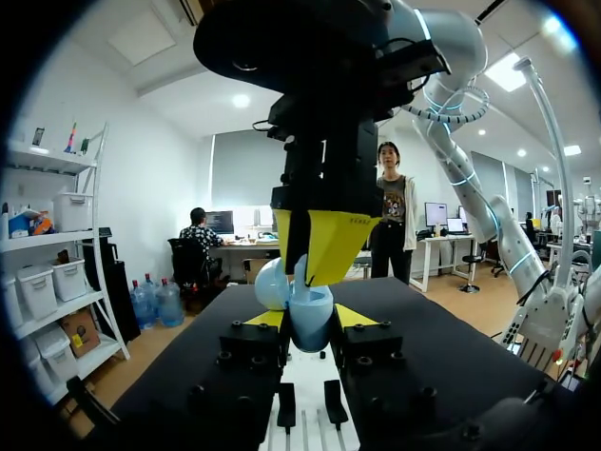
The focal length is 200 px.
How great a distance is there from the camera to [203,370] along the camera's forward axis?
252mm

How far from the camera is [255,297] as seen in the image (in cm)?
62.7

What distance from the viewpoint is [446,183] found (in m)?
2.82

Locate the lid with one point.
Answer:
(274, 282)

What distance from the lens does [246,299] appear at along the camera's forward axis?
605 millimetres

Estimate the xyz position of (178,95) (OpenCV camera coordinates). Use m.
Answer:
(-1.451, -1.523, 1.655)

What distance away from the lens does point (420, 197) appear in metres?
2.81

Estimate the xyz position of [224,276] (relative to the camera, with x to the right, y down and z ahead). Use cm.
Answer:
(-116.6, 77.1, 285.6)

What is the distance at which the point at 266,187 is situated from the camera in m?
2.96

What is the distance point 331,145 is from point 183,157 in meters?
3.23

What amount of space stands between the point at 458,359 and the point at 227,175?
3255 millimetres

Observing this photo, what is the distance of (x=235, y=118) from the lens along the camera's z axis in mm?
2525

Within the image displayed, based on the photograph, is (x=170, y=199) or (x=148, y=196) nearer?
(x=148, y=196)

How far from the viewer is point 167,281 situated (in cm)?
164.9

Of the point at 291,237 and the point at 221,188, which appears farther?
the point at 221,188

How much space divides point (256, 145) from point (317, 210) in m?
3.23

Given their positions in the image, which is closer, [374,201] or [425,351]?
[374,201]

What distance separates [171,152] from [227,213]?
124.5 centimetres
